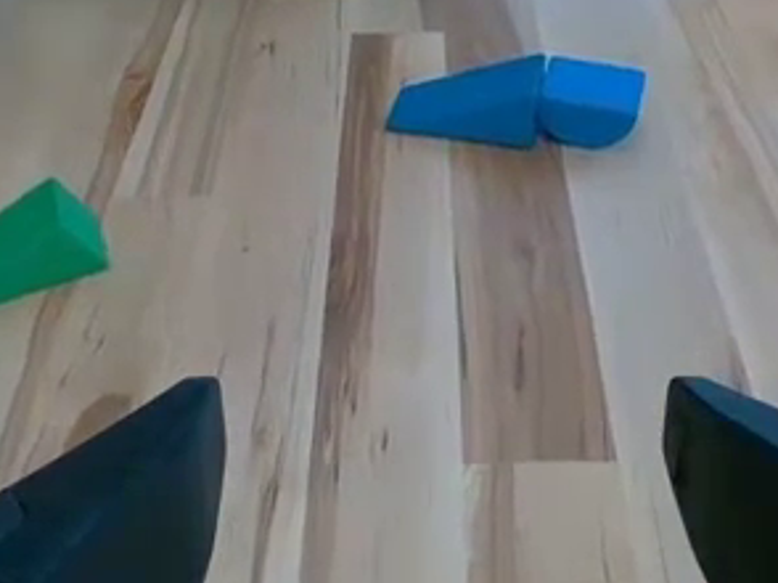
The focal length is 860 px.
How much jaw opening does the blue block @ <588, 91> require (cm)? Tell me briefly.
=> My estimate is 3.6 cm.
